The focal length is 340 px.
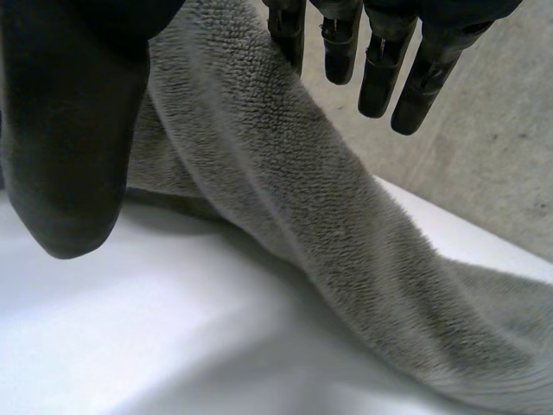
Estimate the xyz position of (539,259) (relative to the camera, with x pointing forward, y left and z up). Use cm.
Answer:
(54.7, -43.2, -8.9)

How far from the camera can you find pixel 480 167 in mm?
599

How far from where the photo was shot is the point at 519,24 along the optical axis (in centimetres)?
53.7

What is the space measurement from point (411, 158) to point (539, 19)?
0.926 feet

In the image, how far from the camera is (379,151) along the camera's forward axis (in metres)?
0.717

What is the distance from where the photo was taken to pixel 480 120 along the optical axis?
1.933 feet

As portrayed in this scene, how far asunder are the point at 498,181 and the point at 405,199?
15.5 cm

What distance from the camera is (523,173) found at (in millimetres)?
559

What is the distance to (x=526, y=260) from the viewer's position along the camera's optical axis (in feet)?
1.748

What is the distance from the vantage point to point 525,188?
560 mm

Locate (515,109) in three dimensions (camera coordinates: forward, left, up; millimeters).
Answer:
(555, -398, 157)

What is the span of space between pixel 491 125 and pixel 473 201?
13.4 centimetres

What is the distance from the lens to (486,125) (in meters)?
0.584

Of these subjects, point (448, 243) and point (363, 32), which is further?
point (363, 32)

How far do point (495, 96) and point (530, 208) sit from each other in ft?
0.647

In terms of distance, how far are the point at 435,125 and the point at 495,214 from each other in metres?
0.192

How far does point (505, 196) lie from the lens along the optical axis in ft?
1.902

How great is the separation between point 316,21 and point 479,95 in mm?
394

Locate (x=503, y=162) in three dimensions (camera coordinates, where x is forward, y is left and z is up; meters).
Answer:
(0.575, -0.392, 0.073)

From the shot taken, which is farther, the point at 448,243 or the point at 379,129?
the point at 379,129
